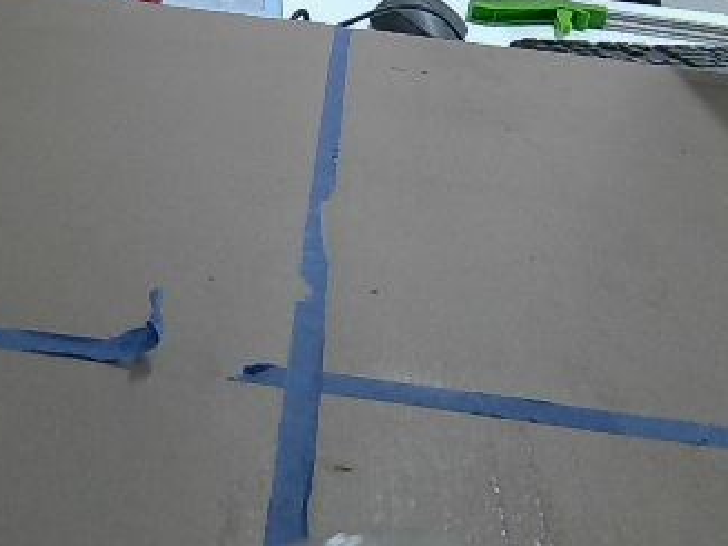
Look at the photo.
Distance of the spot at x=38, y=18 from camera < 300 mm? No.
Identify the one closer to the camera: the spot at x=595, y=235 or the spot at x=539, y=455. The spot at x=539, y=455 is closest.
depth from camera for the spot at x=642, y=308 372 mm.
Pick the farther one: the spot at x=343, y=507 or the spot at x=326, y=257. The spot at x=326, y=257 is deeper.
